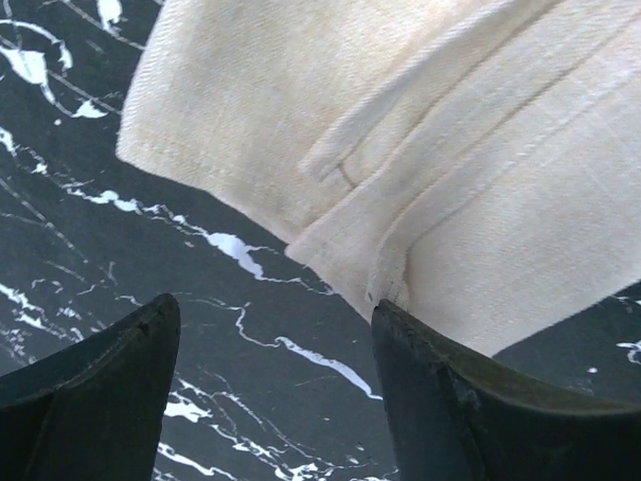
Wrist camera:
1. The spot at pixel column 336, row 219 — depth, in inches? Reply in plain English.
The spot at pixel column 336, row 219 sits 5.9 in from the camera.
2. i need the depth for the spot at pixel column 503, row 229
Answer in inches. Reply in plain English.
The depth of the spot at pixel column 503, row 229 is 5.5 in.
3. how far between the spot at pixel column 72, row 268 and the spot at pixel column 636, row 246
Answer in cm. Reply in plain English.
Measured in 3D, the distance from the spot at pixel column 72, row 268 to the spot at pixel column 636, row 246 is 23.3 cm.
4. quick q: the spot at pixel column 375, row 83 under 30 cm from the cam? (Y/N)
Y
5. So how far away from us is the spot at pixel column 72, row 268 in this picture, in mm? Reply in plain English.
The range from the camera to the spot at pixel column 72, row 268 is 224 mm.
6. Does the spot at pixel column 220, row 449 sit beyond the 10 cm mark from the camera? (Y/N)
Y
